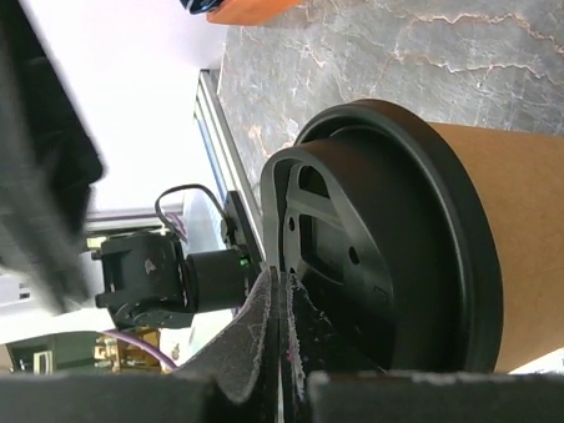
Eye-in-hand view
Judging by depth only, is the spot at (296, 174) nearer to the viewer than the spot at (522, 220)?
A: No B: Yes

A

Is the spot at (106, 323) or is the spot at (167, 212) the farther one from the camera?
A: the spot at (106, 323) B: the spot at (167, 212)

B

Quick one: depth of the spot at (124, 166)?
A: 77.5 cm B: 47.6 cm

A

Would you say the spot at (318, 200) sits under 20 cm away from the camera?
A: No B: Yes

B

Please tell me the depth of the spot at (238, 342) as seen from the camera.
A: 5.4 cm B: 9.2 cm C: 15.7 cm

B

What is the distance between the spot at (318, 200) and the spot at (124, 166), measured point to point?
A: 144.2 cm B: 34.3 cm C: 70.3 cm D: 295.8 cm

C

